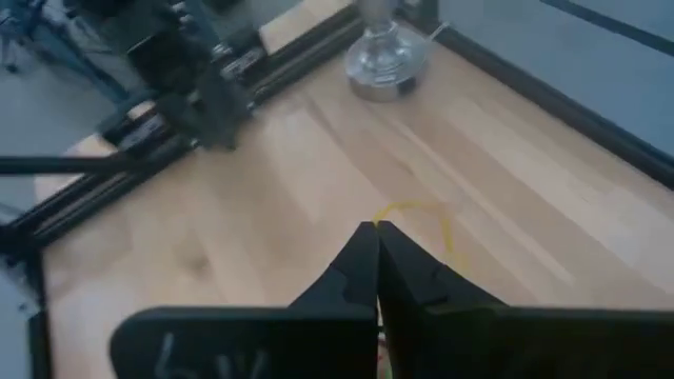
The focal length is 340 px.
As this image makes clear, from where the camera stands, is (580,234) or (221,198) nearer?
(580,234)

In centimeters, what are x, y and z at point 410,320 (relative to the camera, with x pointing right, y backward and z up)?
(1.4, -6.4, -2.5)

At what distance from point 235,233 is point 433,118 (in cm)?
32.1

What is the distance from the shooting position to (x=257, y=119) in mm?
569

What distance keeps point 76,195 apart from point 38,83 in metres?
2.232

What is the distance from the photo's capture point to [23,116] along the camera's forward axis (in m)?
1.958

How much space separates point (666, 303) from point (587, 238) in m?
0.082

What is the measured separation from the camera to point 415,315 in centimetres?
6.1

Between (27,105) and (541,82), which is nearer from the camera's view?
(541,82)

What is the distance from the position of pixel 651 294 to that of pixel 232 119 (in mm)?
453

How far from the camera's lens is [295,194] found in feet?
1.566

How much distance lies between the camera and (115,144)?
53.1cm

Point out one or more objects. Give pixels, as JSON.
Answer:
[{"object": "yellow band", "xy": [418, 219]}]

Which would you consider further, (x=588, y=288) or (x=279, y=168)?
(x=279, y=168)

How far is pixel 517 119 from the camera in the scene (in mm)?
457

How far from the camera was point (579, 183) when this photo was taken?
39.5cm

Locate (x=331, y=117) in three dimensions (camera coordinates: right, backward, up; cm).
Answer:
(-0.6, -53.4, 11.1)

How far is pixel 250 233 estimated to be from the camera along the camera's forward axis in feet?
1.516
